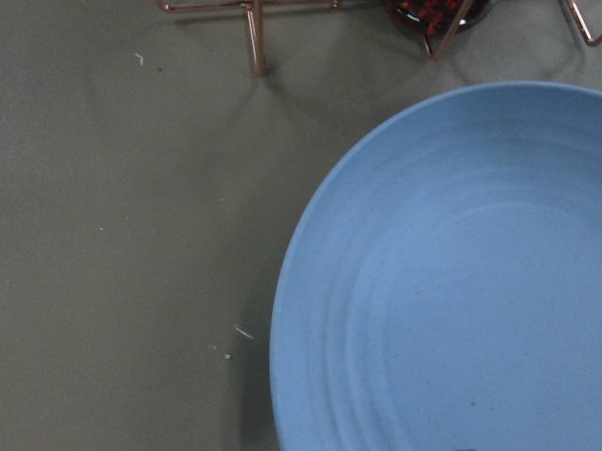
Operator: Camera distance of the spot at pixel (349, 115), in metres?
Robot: Roughly 0.21 m from the viewpoint.
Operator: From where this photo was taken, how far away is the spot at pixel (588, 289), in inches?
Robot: Around 8 in.
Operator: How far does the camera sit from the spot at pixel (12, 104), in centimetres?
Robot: It's about 20 cm away.
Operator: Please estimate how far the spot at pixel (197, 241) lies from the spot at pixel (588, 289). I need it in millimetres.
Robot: Around 173 mm, point to point.
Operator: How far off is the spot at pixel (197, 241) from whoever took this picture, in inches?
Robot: Depth: 7 in.
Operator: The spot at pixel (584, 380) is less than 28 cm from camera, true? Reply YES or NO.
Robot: YES
